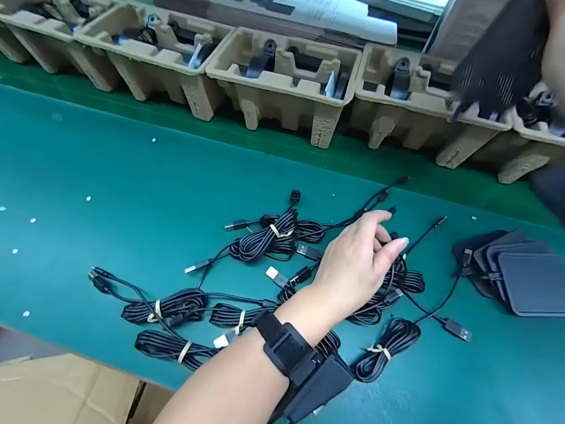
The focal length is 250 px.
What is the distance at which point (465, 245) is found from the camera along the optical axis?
352 millimetres

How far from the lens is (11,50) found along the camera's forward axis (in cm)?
51.4

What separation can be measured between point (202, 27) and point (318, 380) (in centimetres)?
56.8

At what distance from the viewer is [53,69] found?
1.690ft

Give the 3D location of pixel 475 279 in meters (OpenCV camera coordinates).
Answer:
(0.260, 0.091, 0.340)

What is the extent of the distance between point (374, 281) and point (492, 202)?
0.35 metres

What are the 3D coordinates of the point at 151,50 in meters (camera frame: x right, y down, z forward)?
(-0.207, -0.255, 0.398)

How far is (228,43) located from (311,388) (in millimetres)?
486

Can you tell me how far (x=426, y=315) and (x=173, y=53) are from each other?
0.52 m

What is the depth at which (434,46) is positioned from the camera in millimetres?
460

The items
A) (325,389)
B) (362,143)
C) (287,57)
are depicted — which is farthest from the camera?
(362,143)

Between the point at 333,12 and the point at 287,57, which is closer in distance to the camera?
the point at 287,57

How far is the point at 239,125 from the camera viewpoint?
19.29 inches

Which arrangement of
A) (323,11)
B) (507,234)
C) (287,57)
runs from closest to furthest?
(507,234)
(287,57)
(323,11)

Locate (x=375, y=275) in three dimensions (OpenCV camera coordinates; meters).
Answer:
(0.096, 0.066, 0.262)

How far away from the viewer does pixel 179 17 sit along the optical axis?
17.94 inches

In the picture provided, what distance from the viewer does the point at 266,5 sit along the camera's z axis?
50.2 centimetres

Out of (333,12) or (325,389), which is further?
(333,12)

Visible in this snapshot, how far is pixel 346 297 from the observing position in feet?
0.84

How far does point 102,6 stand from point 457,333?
77.3cm

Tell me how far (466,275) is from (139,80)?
0.62 metres

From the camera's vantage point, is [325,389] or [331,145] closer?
[325,389]

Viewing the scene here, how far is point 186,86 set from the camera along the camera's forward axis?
419 millimetres
